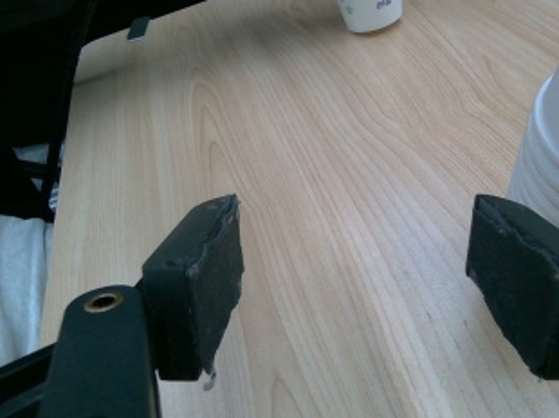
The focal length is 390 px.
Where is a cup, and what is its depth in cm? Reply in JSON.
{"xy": [379, 8], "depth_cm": 33.8}
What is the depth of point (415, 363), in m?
0.181
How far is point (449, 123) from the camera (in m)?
0.272
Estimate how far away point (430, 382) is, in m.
0.175
